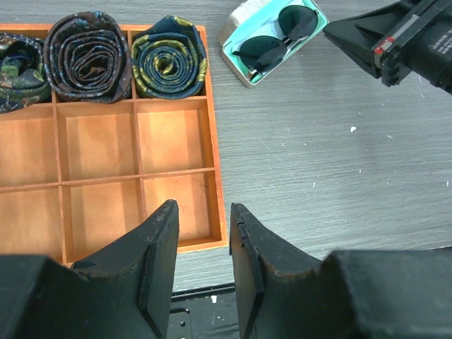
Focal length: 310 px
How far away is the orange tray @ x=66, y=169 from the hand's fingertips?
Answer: roughly 245 millimeters
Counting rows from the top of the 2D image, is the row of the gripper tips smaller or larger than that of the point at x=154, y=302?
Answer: smaller
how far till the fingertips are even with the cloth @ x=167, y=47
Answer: roughly 257 millimeters
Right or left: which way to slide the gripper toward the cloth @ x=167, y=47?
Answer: left
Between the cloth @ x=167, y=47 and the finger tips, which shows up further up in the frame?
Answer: the cloth @ x=167, y=47
